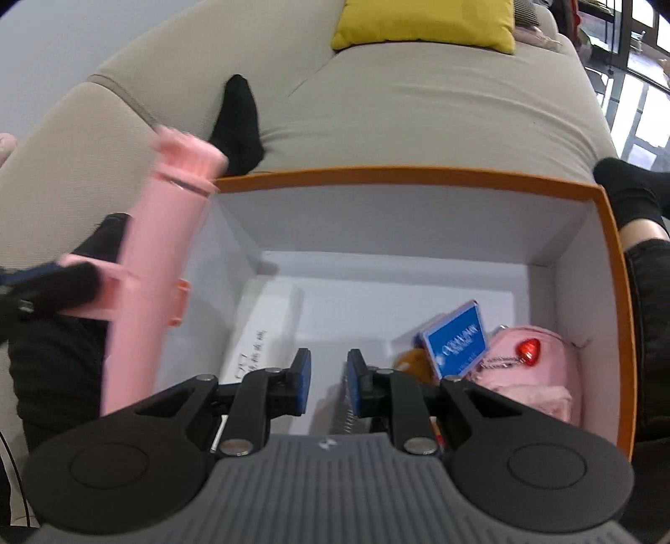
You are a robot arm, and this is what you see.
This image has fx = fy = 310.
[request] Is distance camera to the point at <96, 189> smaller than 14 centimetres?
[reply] No.
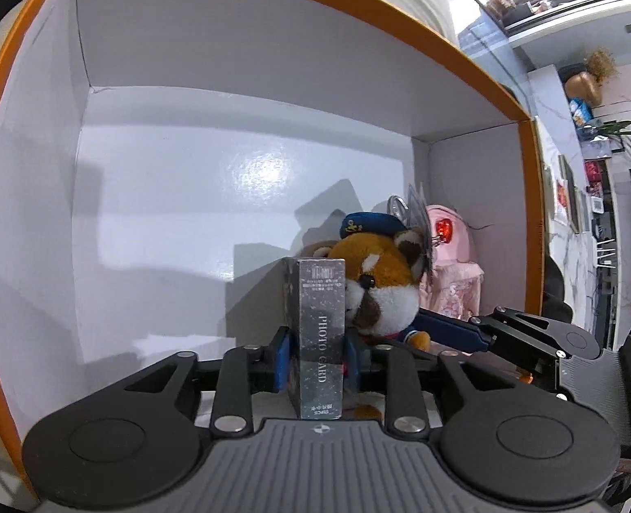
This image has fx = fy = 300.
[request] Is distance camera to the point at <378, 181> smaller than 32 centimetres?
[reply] Yes.
